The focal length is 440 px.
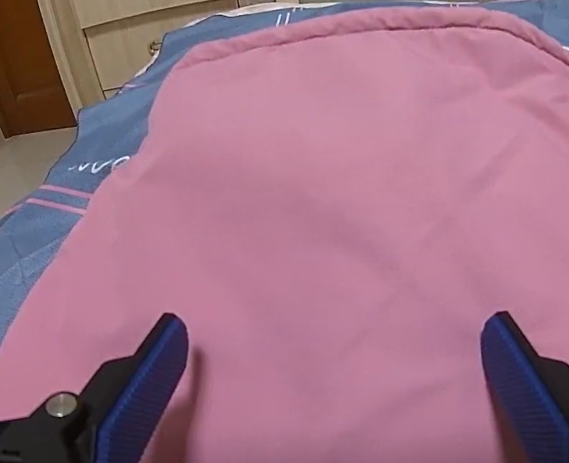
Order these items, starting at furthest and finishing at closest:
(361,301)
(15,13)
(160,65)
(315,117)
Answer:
(15,13) > (160,65) > (315,117) > (361,301)

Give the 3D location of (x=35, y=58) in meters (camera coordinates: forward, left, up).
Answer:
(1.471, 1.041, 0.674)

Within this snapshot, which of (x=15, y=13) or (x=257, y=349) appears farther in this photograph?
(x=15, y=13)

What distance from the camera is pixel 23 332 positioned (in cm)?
16.3

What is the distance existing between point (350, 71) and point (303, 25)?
0.05m

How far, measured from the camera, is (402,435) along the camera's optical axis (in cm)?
10.0

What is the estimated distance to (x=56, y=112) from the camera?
1640mm

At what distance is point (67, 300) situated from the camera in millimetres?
168

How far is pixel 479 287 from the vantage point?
12.1 centimetres

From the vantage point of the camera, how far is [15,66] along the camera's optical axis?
1.50 meters

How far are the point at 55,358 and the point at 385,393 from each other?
0.12 meters

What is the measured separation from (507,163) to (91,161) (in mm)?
388

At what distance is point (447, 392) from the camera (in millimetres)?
104

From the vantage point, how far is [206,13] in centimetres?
93.9

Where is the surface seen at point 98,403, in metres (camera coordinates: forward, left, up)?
(0.079, 0.039, -0.035)

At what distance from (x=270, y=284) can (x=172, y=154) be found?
8.5cm

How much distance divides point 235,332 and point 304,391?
3.0 cm

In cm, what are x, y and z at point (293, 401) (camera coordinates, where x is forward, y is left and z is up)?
(11.3, -0.2, -4.6)

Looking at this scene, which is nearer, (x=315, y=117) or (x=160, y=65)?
(x=315, y=117)

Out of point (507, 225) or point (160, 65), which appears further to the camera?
point (160, 65)

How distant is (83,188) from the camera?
34.9 centimetres

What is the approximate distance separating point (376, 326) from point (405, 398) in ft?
0.08

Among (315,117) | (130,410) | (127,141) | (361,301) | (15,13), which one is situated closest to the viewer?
(130,410)
